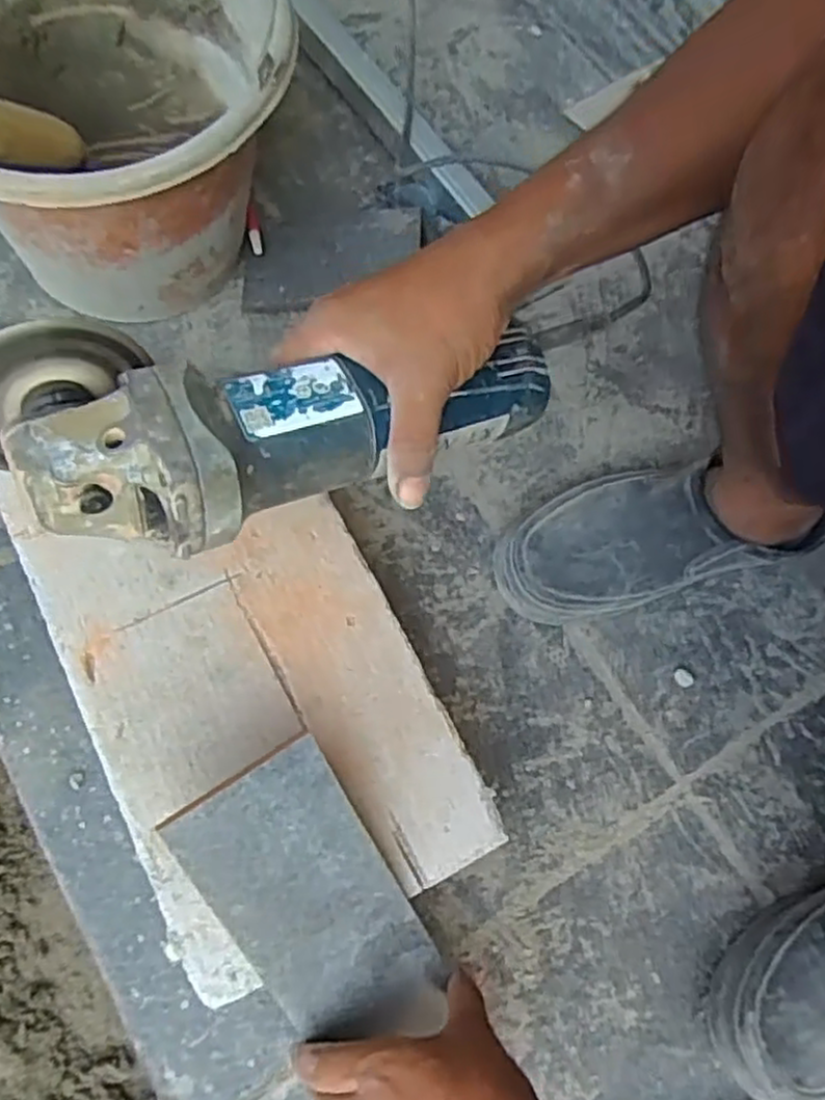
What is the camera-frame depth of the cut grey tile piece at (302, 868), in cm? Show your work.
Edges: (248, 770), (417, 1035)
Real size parallel to the image plane ~ 17.2 cm
Size in the image = sqrt((417 - 248)**2 + (1035 - 770)**2) = 314 px
Focal length ~ 760 px
Depth = focal length * real size / size in the image = 760 * 17.2 / 314 = 41.6 cm
